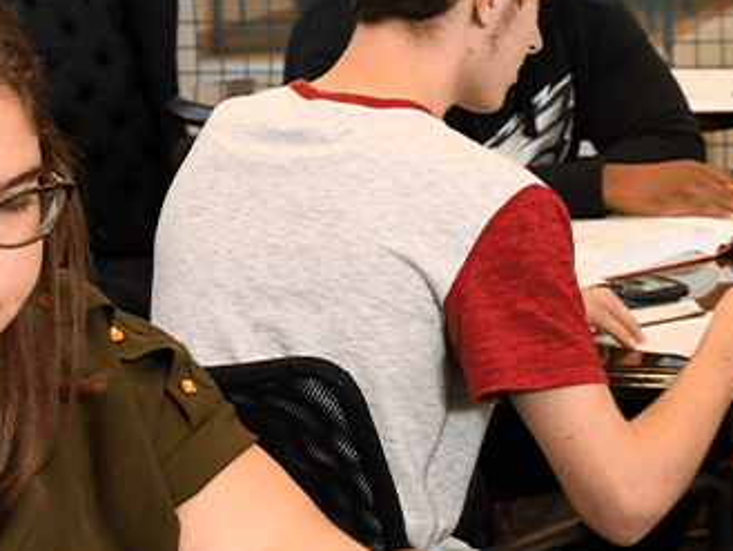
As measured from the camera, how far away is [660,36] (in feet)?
14.7

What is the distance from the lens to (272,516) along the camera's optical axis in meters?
1.45

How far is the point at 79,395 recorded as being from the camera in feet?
4.61

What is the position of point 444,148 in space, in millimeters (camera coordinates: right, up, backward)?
(71, 114, -1909)

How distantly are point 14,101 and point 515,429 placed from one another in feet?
4.53

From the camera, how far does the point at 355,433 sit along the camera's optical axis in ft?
5.84

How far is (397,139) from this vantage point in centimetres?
192

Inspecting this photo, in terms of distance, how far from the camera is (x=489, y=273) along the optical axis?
1.89 m

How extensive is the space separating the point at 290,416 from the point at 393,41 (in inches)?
19.6

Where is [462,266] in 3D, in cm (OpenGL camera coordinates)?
(9, 1, -190)

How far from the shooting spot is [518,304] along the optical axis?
1890mm

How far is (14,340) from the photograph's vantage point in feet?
4.48

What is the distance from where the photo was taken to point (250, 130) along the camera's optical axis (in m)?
2.00

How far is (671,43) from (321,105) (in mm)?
2611

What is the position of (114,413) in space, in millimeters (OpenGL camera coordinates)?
(-161, -89, -1407)

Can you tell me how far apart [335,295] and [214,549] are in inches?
21.4
